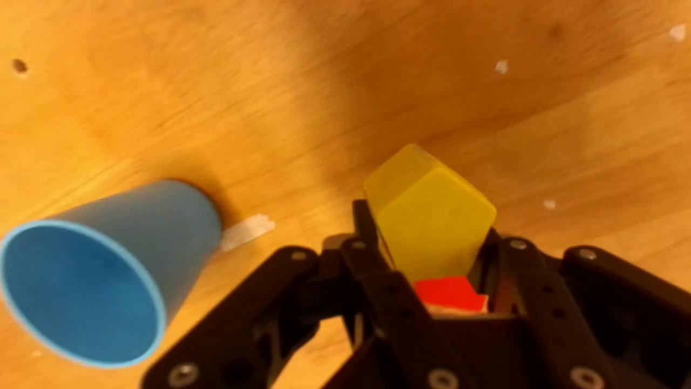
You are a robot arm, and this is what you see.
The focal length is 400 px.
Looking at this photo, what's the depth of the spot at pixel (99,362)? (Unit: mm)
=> 184
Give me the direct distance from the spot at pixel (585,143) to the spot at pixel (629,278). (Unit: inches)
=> 4.1
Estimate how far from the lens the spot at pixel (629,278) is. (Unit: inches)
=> 4.3
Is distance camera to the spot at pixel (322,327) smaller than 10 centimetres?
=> No
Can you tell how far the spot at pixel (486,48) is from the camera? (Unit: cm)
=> 18.2
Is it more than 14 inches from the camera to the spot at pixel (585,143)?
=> No
